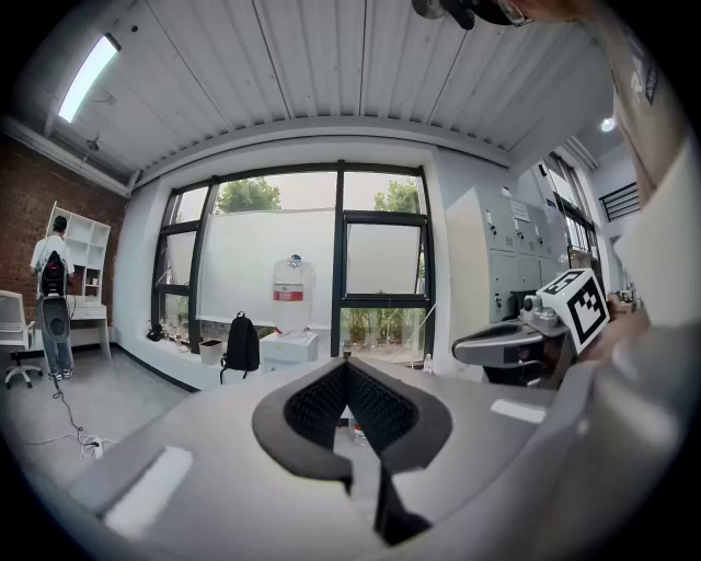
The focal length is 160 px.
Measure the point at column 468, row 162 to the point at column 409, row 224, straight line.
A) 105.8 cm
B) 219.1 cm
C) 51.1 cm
A
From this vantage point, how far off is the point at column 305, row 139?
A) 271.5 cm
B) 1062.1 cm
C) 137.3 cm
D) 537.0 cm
C
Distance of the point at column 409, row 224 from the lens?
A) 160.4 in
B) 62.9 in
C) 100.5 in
B
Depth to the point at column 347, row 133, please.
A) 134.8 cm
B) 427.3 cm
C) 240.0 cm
A
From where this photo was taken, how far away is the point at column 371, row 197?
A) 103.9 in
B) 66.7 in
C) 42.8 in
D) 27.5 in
B
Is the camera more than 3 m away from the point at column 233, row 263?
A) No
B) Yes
A
